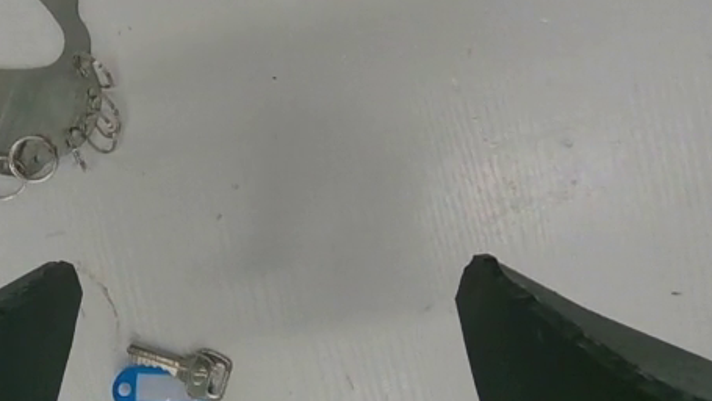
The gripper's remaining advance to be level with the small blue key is 5.4 cm.
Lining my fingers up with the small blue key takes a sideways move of 6.0 cm to the left.
